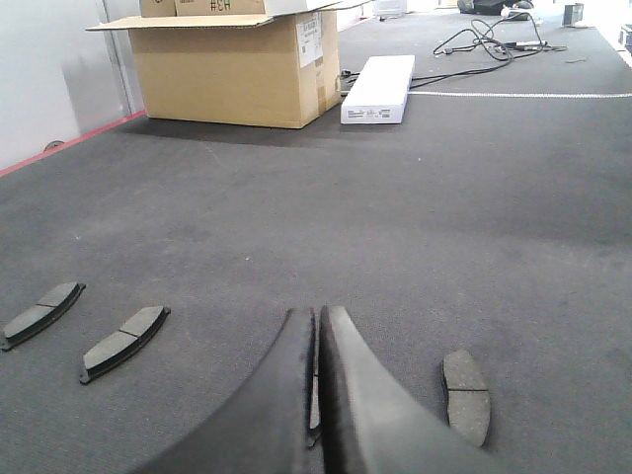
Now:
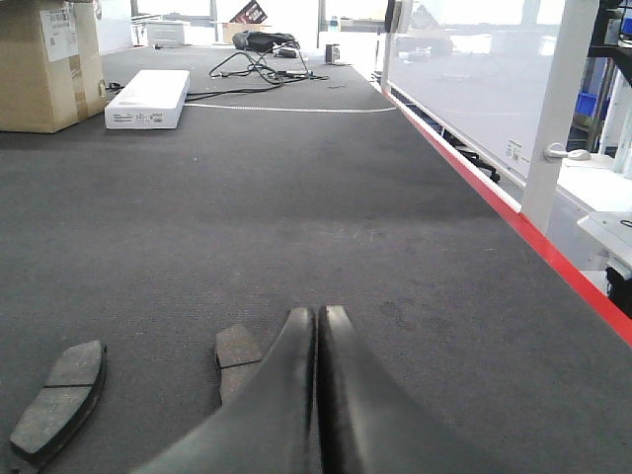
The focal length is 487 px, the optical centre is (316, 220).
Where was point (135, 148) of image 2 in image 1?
[366, 146]
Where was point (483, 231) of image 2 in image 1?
out of view
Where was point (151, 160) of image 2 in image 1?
[380, 159]
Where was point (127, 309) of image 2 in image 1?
[368, 315]
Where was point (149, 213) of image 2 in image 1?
[381, 219]
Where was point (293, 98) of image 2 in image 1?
[523, 79]
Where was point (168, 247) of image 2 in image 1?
[398, 256]
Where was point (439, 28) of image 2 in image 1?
out of view
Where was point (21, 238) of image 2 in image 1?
[285, 235]
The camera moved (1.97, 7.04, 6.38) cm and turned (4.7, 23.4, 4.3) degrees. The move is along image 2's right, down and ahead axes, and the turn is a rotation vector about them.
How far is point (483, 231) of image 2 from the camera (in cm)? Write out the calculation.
In image 1: out of view, so can't triangulate
Depth by eye: about 62.0 cm
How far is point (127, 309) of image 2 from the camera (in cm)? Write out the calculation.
In image 1: (368, 315)
Lens distortion: small
Corrected for the turn = (368, 315) rotated by (-4.7, -23.4, -4.3) degrees = (173, 366)
Shift in y = 366 - 309 = 57 px
Pixels from centre = 366 - 220 = 146 px
Depth = (focal length * move down - pixels from centre * move ahead) / shift = (487 * 7.04 - 146 * 6.38) / 57 = (3428.48 - 931.48) / 57 = 2497 / 57 = 43.8 cm
